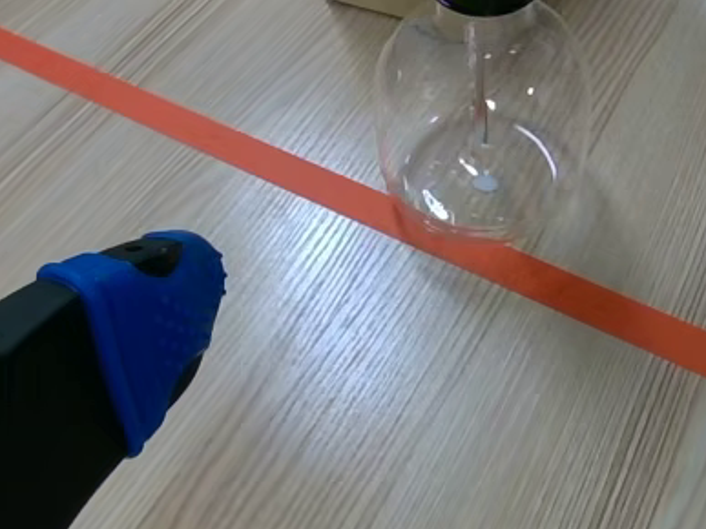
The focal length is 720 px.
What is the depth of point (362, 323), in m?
0.306
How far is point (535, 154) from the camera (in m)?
0.293
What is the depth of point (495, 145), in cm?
28.8
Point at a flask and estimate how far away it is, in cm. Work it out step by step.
Position in the image: (478, 73)
Endpoints: (391, 39), (571, 39)
Span in pixels = 571 − 391 = 180 px
Real span ≈ 7.1 cm
Distance from the camera = focal length × real span / span in pixels = 720 × 7.1 / 180 = 28.4 cm
